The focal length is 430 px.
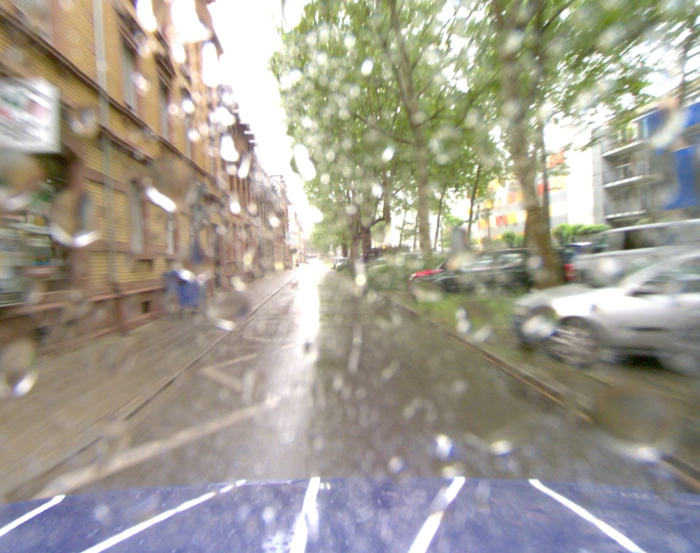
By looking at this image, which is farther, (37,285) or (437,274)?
(437,274)

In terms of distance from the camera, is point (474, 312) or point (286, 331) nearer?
point (474, 312)

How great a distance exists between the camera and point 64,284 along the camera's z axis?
23.9 feet

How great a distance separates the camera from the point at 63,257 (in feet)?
23.7

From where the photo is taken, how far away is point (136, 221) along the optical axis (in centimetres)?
1059

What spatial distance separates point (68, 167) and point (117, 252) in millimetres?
2219

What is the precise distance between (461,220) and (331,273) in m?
61.6

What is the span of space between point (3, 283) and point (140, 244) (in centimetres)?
576

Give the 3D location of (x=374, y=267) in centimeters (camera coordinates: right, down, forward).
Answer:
(90, -40, 1765)

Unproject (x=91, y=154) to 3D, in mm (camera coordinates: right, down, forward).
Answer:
(-5150, -2415, 7975)

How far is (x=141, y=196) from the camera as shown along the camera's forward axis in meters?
10.7

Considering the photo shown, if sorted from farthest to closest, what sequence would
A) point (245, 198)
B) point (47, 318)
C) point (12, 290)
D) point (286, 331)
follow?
point (245, 198) → point (286, 331) → point (47, 318) → point (12, 290)

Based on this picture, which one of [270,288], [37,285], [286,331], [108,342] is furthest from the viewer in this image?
[270,288]

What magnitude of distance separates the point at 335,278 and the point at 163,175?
8423 millimetres

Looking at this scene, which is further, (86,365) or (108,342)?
(108,342)

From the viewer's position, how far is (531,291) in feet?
18.6

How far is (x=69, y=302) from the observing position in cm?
702

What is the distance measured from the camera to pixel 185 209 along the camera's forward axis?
14.1 meters

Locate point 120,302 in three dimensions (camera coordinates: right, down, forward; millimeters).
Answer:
(-4900, 539, 8681)

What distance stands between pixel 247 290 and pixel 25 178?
15244 millimetres

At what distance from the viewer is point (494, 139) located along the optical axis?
69.1 ft

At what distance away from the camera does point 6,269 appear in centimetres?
511

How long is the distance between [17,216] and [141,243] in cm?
455
